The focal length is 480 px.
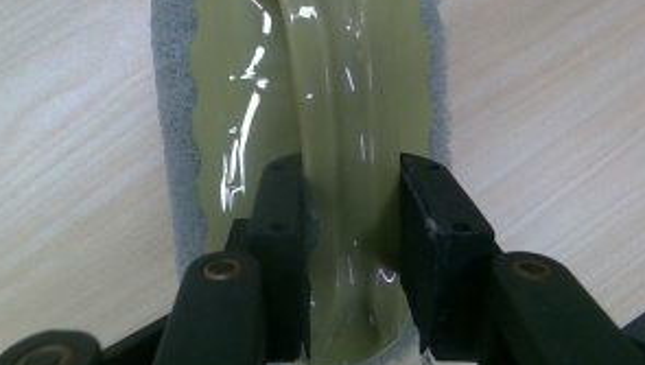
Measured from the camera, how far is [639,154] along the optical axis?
0.762 ft

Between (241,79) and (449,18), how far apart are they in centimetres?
13.4

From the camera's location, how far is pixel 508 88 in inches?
8.35

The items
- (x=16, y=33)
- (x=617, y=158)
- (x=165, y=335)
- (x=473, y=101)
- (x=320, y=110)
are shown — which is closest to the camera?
(x=165, y=335)

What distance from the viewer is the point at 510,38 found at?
20.7cm

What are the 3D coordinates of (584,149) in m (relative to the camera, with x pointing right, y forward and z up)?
(0.123, 0.226, 0.016)

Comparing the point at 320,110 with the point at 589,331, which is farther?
the point at 320,110

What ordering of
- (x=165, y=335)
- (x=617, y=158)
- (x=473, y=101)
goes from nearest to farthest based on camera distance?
(x=165, y=335) → (x=473, y=101) → (x=617, y=158)

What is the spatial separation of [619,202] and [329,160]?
0.20 meters

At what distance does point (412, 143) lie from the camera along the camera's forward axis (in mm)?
113

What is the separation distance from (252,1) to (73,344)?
6.9 cm

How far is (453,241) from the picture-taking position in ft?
0.25

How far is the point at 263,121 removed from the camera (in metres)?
0.10

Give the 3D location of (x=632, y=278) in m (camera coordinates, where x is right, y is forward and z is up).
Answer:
(0.157, 0.246, -0.049)

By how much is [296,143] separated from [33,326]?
0.537 feet

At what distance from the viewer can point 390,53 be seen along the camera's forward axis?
0.304ft

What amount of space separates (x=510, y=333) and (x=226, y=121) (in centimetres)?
6.7

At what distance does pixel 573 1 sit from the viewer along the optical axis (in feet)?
0.69

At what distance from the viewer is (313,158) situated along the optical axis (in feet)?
0.30

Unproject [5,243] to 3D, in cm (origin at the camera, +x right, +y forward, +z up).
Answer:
(-12.7, 18.5, -2.4)

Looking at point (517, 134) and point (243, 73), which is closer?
point (243, 73)

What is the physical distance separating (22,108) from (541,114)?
0.22 metres
